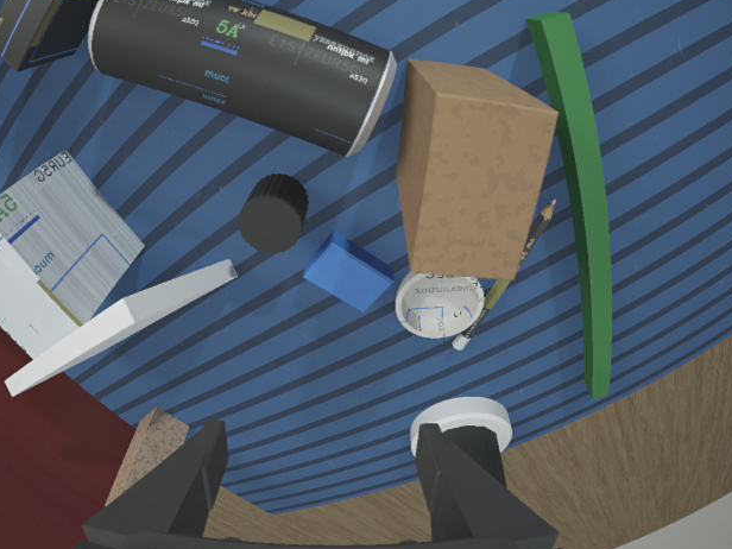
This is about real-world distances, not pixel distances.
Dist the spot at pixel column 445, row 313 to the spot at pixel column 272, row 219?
133 mm.
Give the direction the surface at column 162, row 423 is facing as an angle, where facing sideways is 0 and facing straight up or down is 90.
0°.
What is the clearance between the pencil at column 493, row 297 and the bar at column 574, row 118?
10 mm.
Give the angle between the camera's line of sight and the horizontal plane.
55°.
